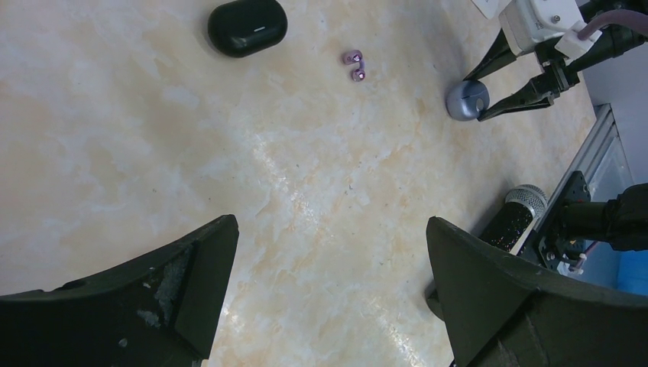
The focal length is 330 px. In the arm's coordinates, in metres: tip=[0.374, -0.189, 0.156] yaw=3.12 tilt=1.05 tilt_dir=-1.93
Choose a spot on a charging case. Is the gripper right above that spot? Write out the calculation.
Charging case: at (248, 22)
Where the gripper would land: (242, 219)
Gap right in the image: about -0.008 m
Gap up in the image: about 0.150 m
Image right, in the arm's axes = (cos(yaw), sin(yaw)) = (cos(3.12), sin(3.12)) = (-1.000, 0.022)
Image up, in the arm's axes = (-sin(yaw), cos(yaw)) = (-0.022, -1.000)
Move = gap right * image right + gap up * image up = -0.008 * (-1.000, 0.022) + 0.150 * (-0.022, -1.000) = (0.005, -0.150) m
New position = tip + move = (0.374, -0.189) + (0.005, -0.150) = (0.379, -0.339) m
Distance to move = sqrt(0.005^2 + (-0.150)^2) = 0.150 m
Lined up (within 0.02 m)? 0.150 >= 0.02, so no
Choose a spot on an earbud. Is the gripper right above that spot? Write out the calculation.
Earbud: at (351, 57)
Where the gripper would land: (242, 219)
Gap right in the image: about 0.096 m
Gap up in the image: about 0.154 m
Image right, in the arm's axes = (cos(yaw), sin(yaw)) = (cos(3.12), sin(3.12)) = (-1.000, 0.022)
Image up, in the arm's axes = (-sin(yaw), cos(yaw)) = (-0.022, -1.000)
Move = gap right * image right + gap up * image up = 0.096 * (-1.000, 0.022) + 0.154 * (-0.022, -1.000) = (-0.099, -0.152) m
New position = tip + move = (0.374, -0.189) + (-0.099, -0.152) = (0.275, -0.341) m
Distance to move = sqrt((-0.099)^2 + (-0.152)^2) = 0.181 m
Lined up (within 0.02 m)? 0.181 >= 0.02, so no
